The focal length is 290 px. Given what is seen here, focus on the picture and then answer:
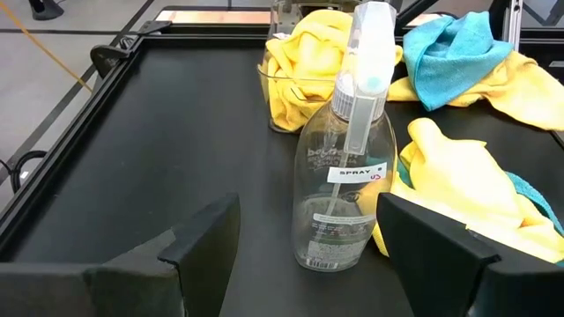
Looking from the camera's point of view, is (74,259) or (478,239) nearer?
(478,239)

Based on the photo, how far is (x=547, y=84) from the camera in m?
0.47

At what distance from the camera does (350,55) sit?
0.490 ft

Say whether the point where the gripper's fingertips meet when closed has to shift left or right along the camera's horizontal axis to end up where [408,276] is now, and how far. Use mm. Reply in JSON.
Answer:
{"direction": "right", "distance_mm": 27}

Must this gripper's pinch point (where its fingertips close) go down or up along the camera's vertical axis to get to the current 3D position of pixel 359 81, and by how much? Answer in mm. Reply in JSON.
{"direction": "up", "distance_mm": 59}

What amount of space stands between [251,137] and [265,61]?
11.9 centimetres

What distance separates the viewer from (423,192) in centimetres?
31.9

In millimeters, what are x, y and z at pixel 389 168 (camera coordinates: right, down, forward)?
(71, 5, 192)

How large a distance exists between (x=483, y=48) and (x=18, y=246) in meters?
0.70

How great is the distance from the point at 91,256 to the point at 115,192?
88 mm

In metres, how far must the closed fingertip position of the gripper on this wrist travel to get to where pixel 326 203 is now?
0.10

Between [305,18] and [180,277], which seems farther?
[305,18]

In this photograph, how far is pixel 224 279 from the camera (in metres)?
0.09

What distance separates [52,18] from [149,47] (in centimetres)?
304.8

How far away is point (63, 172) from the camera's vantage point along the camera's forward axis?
401mm

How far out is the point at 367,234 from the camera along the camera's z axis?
245 mm

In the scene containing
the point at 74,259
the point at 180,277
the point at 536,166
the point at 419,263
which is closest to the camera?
the point at 180,277

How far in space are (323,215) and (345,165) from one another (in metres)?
0.05

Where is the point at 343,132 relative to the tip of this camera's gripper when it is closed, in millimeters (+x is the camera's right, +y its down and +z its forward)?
(26, -37, 67)

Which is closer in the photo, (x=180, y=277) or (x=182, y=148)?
(x=180, y=277)

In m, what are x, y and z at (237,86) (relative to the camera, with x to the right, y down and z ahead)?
(-0.086, -0.137, 0.523)

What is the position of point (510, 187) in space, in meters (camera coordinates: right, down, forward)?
(0.242, 0.027, 0.302)

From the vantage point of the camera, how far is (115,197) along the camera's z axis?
37.1 centimetres

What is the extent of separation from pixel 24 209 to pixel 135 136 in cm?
16.4

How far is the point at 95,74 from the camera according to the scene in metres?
2.07

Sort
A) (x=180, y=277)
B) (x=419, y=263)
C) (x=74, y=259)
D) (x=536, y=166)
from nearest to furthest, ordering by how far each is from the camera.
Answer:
(x=180, y=277) → (x=419, y=263) → (x=74, y=259) → (x=536, y=166)

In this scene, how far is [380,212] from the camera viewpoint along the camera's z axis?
0.11 m
